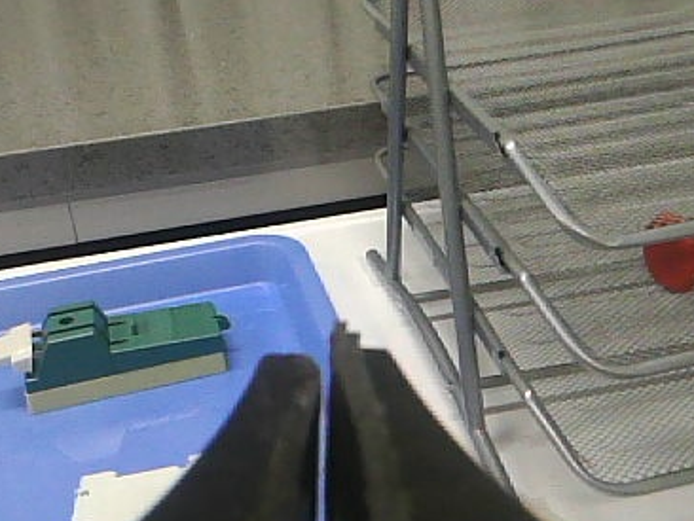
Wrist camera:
[request] How far off is pixel (101, 124) from whoever took this picture in meters?
[reply] 0.709 metres.
[request] Which sits in front relative to the camera, pixel (380, 254) or pixel (691, 319)?
[reply] Pixel (691, 319).
[request] What's the distance from my viewpoint to pixel (35, 222) in meters?
[reply] 0.702 metres.
[request] i need the depth for pixel (683, 501)
Give it in meters.
[reply] 0.474 metres.
[request] Tell me the distance between the camera and pixel (389, 27). Give it in meters.
[reply] 0.576 metres.
[request] Estimate, in the real 3D scene, the distance from pixel (73, 434) to pixel (380, 254). Give it in meters.
[reply] 0.258 metres.
[request] Distance between pixel (683, 501) and pixel (101, 124) please
Give it in meters.
[reply] 0.479 metres.
[request] From this vantage point, how far off is pixel (73, 434) in meters?
[reply] 0.534 metres.
